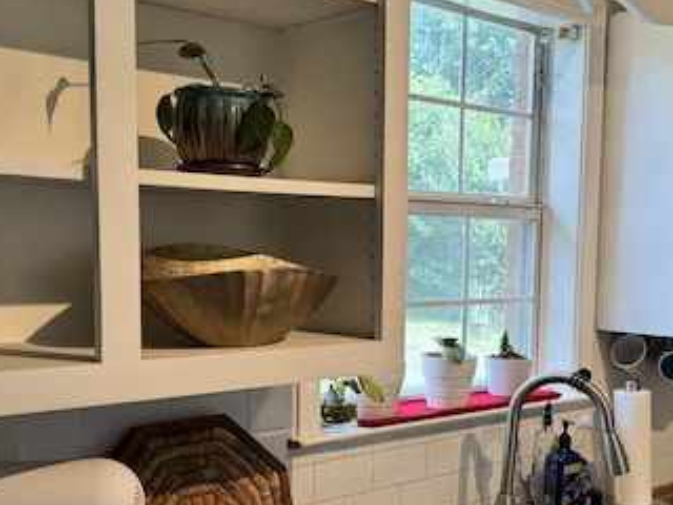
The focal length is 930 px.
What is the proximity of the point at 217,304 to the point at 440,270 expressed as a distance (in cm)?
100

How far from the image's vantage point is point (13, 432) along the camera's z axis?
140 cm

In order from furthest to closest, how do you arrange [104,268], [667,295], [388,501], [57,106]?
[667,295], [388,501], [57,106], [104,268]

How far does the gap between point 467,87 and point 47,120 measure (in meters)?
1.13

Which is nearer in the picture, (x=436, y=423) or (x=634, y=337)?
(x=436, y=423)

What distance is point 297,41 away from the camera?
5.42 feet

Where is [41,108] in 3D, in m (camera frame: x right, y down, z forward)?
(-0.44, -0.21, 1.43)

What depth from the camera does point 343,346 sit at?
1.44m

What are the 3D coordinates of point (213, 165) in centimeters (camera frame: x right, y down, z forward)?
(-18, -12, 136)

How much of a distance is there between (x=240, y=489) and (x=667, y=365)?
4.42ft

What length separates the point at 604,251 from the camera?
2394 mm

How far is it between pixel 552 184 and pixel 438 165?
36 cm

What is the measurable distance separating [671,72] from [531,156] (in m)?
0.40

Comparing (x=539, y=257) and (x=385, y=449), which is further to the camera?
(x=539, y=257)

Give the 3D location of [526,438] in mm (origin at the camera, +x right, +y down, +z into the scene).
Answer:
(459, 449, 2186)

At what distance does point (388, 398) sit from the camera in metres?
1.92

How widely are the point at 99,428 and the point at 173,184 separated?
47cm

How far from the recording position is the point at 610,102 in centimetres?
239

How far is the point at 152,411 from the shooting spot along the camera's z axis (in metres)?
1.54

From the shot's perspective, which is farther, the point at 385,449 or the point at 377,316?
the point at 385,449

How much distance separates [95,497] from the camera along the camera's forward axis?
1.23 m

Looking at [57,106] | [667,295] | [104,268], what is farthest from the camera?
[667,295]

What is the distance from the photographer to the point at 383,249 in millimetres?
1481
